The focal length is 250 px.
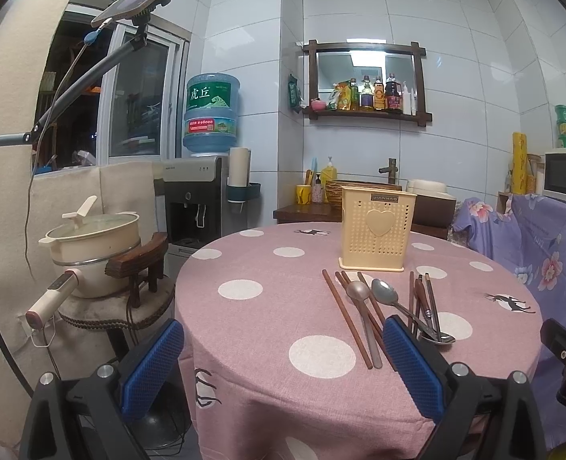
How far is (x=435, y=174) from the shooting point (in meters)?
1.238

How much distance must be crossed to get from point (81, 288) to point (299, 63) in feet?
5.172

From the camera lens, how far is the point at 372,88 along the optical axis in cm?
119.7

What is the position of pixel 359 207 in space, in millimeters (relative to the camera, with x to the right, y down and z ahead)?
(139, -41, 431)

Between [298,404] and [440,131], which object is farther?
[440,131]

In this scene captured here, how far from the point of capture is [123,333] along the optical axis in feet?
1.900

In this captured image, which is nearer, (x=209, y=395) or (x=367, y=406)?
(x=367, y=406)

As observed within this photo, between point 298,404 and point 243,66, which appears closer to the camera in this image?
point 298,404

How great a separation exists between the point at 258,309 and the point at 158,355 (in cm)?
25.1

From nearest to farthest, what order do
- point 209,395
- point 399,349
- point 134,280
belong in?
point 399,349 < point 209,395 < point 134,280

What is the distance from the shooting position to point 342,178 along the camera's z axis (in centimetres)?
144.8

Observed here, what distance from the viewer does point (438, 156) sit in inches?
47.40

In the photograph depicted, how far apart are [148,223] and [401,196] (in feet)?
3.436

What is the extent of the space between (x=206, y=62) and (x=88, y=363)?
1.657 meters

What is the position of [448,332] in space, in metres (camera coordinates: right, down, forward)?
(0.218, 0.129, 0.248)

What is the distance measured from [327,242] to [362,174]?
91.1 centimetres

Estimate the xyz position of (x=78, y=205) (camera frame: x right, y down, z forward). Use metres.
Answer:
(-0.761, -0.109, 0.682)

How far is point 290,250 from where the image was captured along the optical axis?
0.576 meters

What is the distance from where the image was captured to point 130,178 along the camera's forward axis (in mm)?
909

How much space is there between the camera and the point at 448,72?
1035 millimetres

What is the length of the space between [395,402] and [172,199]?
1.138 m

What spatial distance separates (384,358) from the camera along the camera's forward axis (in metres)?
0.218

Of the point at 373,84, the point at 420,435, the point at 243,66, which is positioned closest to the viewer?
the point at 420,435
